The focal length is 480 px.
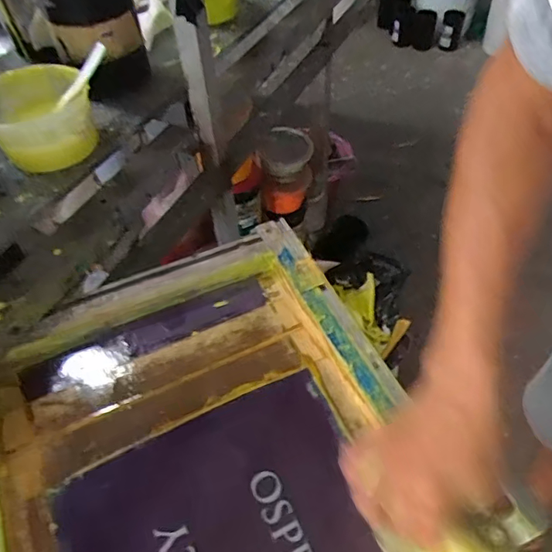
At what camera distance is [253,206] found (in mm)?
1021

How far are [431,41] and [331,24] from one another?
1491mm

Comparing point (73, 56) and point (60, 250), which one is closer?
point (60, 250)

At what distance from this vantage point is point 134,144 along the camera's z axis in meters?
0.565

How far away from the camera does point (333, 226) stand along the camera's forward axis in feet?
4.392

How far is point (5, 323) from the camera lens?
1.542ft

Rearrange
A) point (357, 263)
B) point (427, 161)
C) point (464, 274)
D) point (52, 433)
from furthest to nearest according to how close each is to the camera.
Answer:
point (427, 161)
point (357, 263)
point (52, 433)
point (464, 274)

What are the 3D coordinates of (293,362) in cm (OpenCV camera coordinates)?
(1.9, 9.2, 52.1)

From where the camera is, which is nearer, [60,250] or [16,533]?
[16,533]

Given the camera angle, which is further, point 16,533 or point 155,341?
point 155,341

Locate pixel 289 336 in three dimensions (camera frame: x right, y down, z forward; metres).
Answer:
(0.015, 0.067, 0.539)

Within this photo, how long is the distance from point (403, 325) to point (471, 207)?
54.9 cm

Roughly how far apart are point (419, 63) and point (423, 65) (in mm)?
19

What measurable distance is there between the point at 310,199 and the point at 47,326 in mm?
784

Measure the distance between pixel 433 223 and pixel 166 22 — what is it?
3.501ft

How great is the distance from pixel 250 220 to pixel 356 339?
1.880ft

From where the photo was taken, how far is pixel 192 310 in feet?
1.814

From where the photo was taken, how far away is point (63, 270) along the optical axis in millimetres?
510

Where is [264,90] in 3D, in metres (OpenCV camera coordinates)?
(-0.019, -0.302, 0.777)

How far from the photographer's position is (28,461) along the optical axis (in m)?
0.455

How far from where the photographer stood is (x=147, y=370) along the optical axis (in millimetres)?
507

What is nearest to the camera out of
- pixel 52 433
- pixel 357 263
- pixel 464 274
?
pixel 464 274

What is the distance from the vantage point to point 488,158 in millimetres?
359
